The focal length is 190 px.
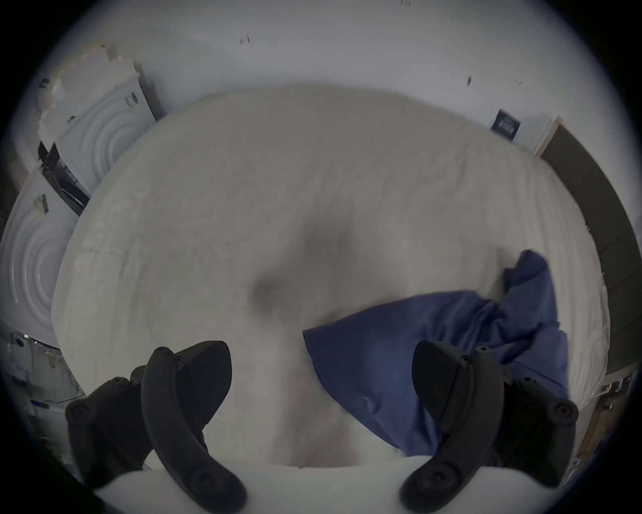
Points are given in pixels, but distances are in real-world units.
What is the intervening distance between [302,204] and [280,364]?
0.18 meters

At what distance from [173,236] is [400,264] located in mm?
300

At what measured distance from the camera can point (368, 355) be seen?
14.8cm

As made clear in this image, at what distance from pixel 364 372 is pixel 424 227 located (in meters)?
0.18

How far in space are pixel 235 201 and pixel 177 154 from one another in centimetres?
28.6

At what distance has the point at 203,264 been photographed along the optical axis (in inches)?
7.85

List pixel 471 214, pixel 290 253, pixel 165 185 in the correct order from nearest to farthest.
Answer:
pixel 290 253 → pixel 471 214 → pixel 165 185

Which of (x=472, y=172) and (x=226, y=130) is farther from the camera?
(x=226, y=130)

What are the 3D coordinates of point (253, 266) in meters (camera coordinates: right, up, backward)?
(-0.073, -0.009, -0.198)

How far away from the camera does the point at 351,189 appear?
24.5 cm

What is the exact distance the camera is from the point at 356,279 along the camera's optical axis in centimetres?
19.0

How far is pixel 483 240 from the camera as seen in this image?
0.21 m

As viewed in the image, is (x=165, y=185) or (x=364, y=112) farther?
(x=364, y=112)

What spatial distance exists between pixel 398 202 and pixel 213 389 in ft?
0.87

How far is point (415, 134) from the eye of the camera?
0.34 m

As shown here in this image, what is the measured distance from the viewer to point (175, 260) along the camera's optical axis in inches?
7.94

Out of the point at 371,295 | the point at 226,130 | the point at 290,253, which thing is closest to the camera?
the point at 371,295

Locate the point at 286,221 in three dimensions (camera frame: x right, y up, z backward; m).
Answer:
(-0.042, 0.044, -0.222)

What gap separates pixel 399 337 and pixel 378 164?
25.2 centimetres

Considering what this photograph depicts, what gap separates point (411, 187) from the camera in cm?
24.9

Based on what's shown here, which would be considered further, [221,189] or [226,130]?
[226,130]

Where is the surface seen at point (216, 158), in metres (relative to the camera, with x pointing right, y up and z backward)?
(-0.197, 0.188, -0.293)

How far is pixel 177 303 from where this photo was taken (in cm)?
17.8
